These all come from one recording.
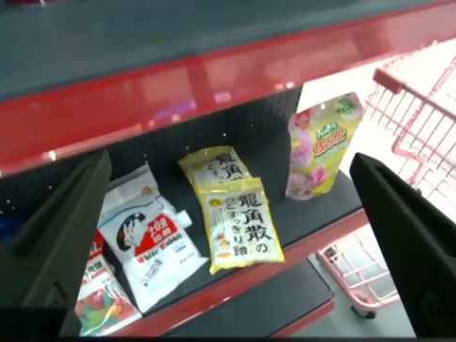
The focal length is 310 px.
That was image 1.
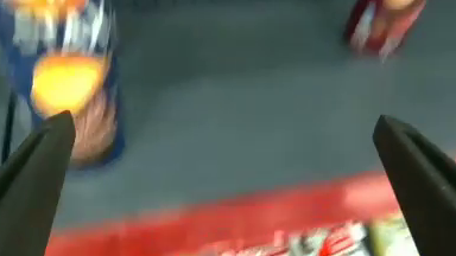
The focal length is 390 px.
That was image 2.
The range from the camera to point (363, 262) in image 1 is 1112mm.
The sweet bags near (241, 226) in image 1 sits 573mm from the camera.
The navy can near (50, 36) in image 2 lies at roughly 207mm from the camera.
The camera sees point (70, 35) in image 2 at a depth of 208mm.
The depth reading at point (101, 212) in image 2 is 266mm.
